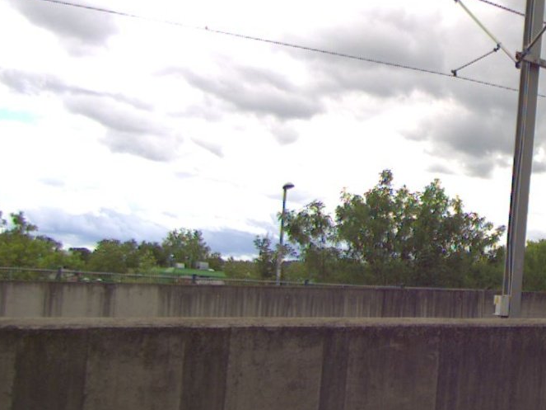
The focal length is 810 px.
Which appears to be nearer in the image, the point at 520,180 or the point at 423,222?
the point at 520,180

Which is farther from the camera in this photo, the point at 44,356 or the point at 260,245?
the point at 260,245

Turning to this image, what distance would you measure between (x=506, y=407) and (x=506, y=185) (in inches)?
297

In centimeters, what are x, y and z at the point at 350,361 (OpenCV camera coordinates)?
(58, 112, 608)

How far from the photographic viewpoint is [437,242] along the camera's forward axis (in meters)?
27.6

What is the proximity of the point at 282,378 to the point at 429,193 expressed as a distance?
78.6 ft

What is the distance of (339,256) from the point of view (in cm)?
3101

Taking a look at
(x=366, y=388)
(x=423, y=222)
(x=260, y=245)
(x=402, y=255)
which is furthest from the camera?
(x=423, y=222)

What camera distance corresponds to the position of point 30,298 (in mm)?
15780

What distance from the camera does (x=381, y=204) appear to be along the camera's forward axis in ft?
92.3

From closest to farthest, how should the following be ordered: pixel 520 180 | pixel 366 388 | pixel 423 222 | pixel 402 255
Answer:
1. pixel 366 388
2. pixel 520 180
3. pixel 402 255
4. pixel 423 222

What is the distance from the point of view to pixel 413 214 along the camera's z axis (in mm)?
28129

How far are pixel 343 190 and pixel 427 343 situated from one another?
24622 mm

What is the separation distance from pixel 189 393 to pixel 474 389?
7.66 ft

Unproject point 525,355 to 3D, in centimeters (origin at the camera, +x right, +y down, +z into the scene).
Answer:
(213, 121, 661)

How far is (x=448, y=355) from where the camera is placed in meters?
6.32

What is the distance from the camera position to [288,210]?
2897cm

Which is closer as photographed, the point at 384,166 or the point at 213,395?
the point at 213,395

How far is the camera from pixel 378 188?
93.0 feet

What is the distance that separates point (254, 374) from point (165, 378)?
610 mm

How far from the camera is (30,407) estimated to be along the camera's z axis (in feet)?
17.6

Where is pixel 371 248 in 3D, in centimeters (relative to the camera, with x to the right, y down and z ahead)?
(336, 139, 2793)

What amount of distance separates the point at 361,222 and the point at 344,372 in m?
22.6
